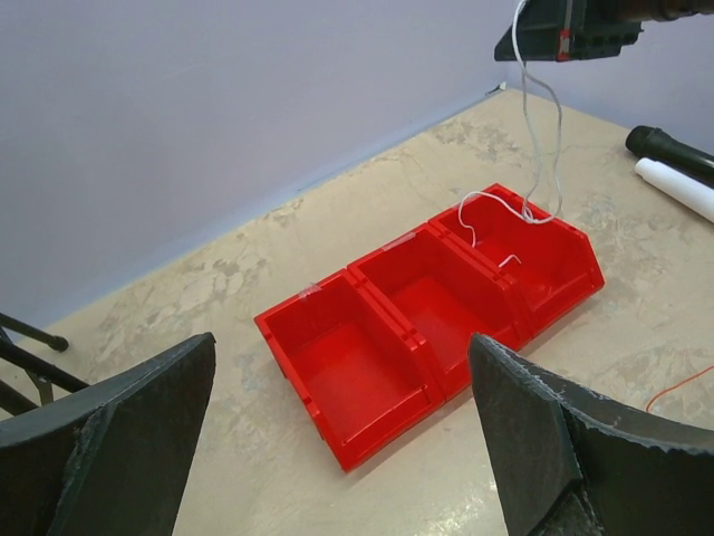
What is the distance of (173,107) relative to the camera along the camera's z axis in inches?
23.70

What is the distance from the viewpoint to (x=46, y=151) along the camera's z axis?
0.543 meters

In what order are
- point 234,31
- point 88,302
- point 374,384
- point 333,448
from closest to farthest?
point 333,448 → point 374,384 → point 234,31 → point 88,302

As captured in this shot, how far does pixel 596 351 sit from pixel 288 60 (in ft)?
1.915

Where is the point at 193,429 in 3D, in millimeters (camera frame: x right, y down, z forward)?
(-50, 46, 127)

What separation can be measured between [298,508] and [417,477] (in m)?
0.117

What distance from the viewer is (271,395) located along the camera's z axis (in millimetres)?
495

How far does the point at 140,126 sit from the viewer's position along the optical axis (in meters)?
0.591

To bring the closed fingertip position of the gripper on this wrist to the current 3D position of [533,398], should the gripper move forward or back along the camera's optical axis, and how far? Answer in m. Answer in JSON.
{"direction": "back", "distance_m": 0.055}

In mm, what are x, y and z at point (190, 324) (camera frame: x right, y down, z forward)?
(-235, 71, 585)

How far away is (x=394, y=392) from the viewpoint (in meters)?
0.475

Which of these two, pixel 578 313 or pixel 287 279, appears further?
pixel 287 279

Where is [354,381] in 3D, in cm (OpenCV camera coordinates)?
(-1.1, 12.4, 49.0)

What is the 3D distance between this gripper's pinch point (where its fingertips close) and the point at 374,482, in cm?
32.2

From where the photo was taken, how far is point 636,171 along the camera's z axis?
67.0 cm

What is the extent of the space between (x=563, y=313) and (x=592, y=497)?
460mm

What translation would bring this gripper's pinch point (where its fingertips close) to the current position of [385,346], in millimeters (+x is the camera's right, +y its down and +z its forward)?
(32, 59, 333)

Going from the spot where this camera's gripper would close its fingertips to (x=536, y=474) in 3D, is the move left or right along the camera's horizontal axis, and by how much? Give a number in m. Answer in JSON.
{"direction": "right", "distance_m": 0.045}

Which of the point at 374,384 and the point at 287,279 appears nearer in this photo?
the point at 374,384

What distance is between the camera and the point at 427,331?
1.720 ft

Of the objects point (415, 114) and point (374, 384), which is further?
point (415, 114)

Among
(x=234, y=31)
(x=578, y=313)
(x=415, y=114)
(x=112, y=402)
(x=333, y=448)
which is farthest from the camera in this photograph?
(x=415, y=114)

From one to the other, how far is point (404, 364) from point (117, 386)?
0.381m

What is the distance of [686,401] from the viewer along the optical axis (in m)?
0.430

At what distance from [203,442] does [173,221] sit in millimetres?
367

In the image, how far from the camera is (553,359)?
481mm

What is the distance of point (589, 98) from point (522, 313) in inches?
23.15
